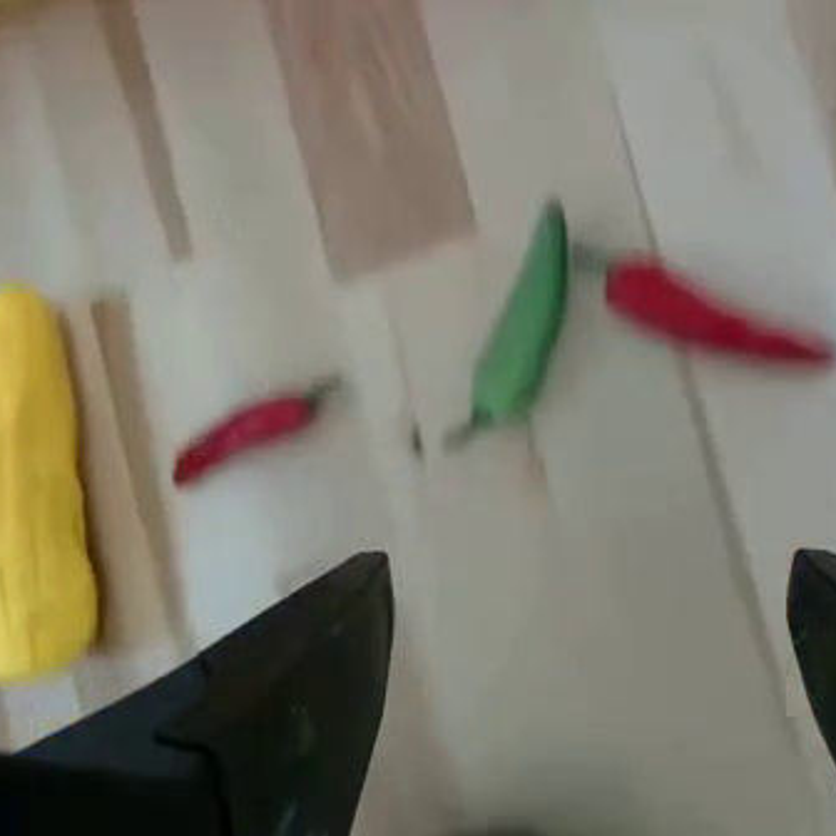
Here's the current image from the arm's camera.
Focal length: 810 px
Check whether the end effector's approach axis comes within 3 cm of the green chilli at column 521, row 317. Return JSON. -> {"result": true}
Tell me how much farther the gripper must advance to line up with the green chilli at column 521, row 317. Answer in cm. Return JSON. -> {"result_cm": 10.4}
